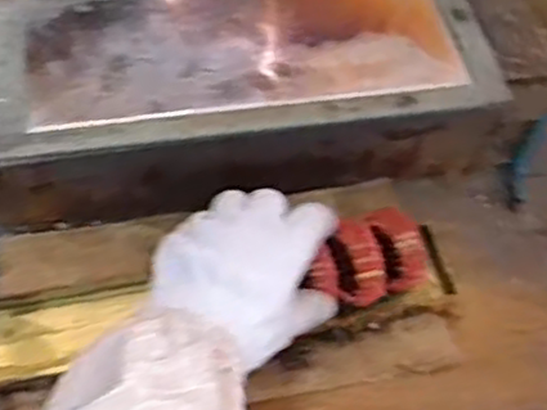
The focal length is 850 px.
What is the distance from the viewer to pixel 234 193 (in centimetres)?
49.1

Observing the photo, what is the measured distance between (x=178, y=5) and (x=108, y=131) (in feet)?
0.416

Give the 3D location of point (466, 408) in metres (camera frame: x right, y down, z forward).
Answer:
(0.116, 0.123, 0.517)

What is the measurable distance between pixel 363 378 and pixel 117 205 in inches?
7.72

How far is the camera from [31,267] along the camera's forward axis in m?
0.552

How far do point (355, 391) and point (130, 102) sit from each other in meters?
0.229

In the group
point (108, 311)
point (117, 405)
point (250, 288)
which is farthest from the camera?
point (108, 311)

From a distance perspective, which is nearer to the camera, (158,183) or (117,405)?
(117,405)

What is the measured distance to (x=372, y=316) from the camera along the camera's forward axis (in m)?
0.541

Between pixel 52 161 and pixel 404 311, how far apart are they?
23.9 cm

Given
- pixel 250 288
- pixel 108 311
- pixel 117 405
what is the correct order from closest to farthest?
1. pixel 117 405
2. pixel 250 288
3. pixel 108 311

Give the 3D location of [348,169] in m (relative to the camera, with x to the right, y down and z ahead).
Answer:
(0.051, -0.025, 0.582)

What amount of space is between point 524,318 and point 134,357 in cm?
28.9

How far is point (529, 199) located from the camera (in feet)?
1.999

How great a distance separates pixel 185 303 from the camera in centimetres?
42.1

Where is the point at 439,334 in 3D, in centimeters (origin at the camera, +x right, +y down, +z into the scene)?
(10.5, 8.2, 54.0)

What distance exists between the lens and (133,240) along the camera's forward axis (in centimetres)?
56.3

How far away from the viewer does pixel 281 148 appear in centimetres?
54.7

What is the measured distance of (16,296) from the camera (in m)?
0.537

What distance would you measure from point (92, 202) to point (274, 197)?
13.9 centimetres

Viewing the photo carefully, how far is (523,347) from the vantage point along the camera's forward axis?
538mm
